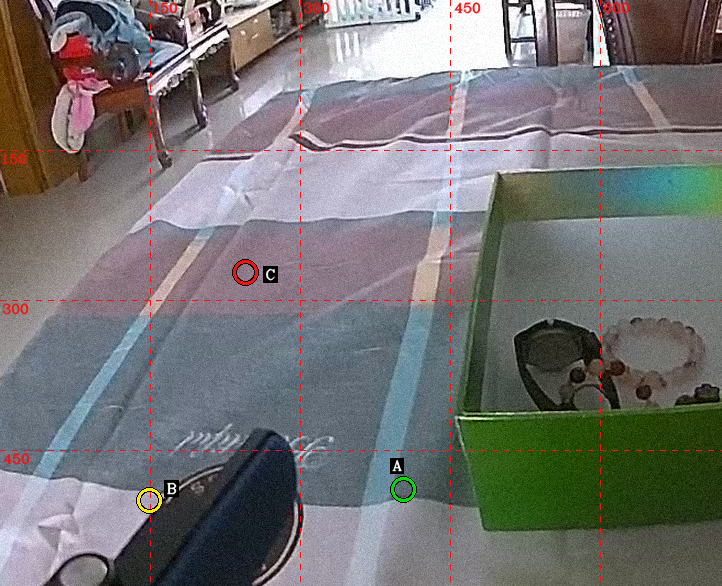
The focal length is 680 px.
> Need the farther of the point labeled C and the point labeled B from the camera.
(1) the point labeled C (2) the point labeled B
1
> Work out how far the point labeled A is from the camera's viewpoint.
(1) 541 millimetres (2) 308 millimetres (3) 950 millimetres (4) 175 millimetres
2
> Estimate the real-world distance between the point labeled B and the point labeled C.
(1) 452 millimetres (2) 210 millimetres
2
